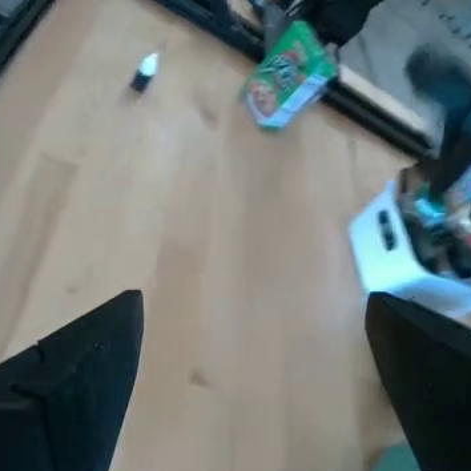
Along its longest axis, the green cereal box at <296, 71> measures 12.6cm.
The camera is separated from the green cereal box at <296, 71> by 55.7cm.
